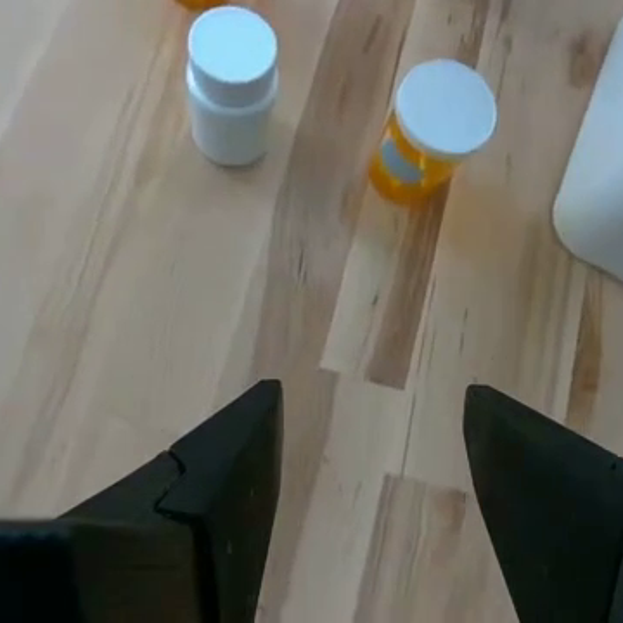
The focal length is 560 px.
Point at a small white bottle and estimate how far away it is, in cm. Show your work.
Pixel: (232, 40)
Edge pixels: (187, 86), (277, 86)
Size in the image = 277 - 187 = 90 px
Actual size ≈ 3.8 cm
Distance from the camera = focal length · actual size / size in the image = 560 · 3.8 / 90 = 23.6 cm
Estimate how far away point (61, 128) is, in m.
0.28
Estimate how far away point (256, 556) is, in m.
0.09
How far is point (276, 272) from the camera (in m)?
0.28
